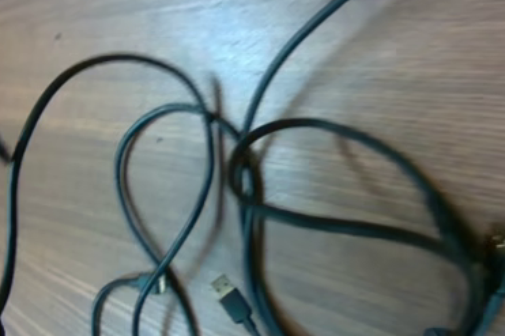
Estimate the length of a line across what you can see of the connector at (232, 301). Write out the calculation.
Physical size: about 3.3 cm
Edge pixels: (218, 279), (244, 319)
Apparent size = sqrt((244 - 218)^2 + (319 - 279)^2) = 48 px
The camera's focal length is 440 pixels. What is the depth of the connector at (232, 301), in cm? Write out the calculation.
Distance from the camera = focal length * physical size / apparent size = 440 * 3.3 / 48 = 30.2 cm
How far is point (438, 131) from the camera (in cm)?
22.2
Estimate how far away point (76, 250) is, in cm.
40.9
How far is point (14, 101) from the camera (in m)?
0.457
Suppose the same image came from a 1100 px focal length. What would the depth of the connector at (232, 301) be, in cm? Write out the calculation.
Distance from the camera = focal length * physical size / apparent size = 1100 * 3.3 / 48 = 75.6 cm
